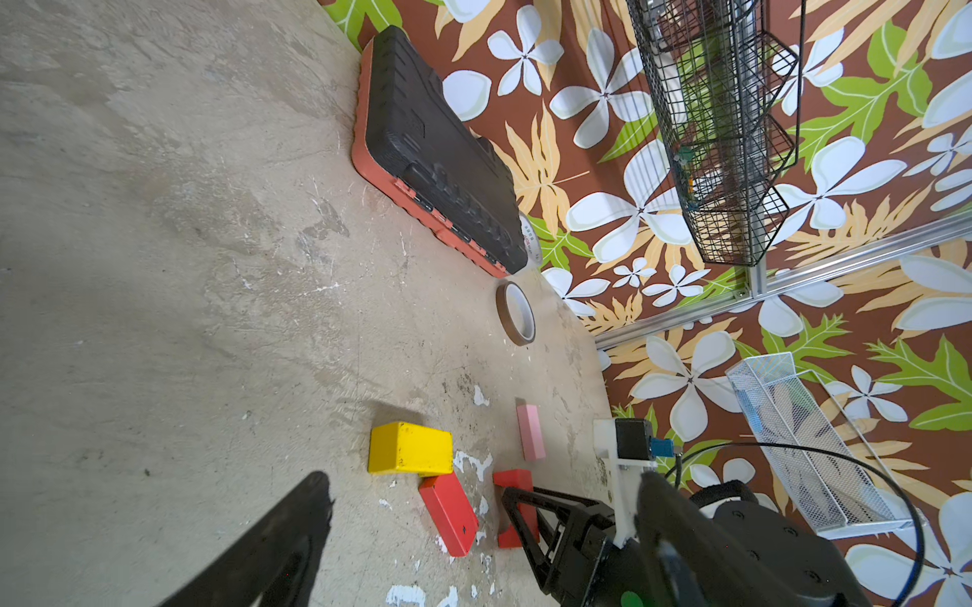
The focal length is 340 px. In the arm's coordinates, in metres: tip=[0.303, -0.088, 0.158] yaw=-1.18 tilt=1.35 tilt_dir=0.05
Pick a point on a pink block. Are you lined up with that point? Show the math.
Pink block: at (528, 416)
Where the gripper would land if it went straight down: (217, 545)
Offset right in the image ≈ 0.286 m
Offset up in the image ≈ 0.148 m
Image right, in the arm's axes = (cos(yaw), sin(yaw)) = (cos(-1.18), sin(-1.18)) = (0.381, -0.925)
Image up, in the arm's axes = (-sin(yaw), cos(yaw)) = (0.925, 0.381)
Move = offset right × image right + offset up × image up = 0.286 × (0.381, -0.925) + 0.148 × (0.925, 0.381) = (0.246, -0.208) m
New position = tip + move = (0.303, -0.088) + (0.246, -0.208) = (0.549, -0.296) m
Distance to move = √(0.246² + (-0.208)²) = 0.322 m
Lined up (within 0.02 m)? 0.322 ≥ 0.02, so no
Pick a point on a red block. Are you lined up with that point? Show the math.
Red block: at (518, 479)
Where the gripper would land if it went straight down: (217, 545)
Offset right in the image ≈ 0.236 m
Offset up in the image ≈ 0.069 m
Image right, in the arm's axes = (cos(yaw), sin(yaw)) = (cos(-1.18), sin(-1.18)) = (0.381, -0.925)
Image up, in the arm's axes = (-sin(yaw), cos(yaw)) = (0.925, 0.381)
Move = offset right × image right + offset up × image up = 0.236 × (0.381, -0.925) + 0.069 × (0.925, 0.381) = (0.154, -0.192) m
New position = tip + move = (0.303, -0.088) + (0.154, -0.192) = (0.457, -0.280) m
Distance to move = √(0.154² + (-0.192)²) = 0.246 m
Lined up (within 0.02 m)? 0.246 ≥ 0.02, so no
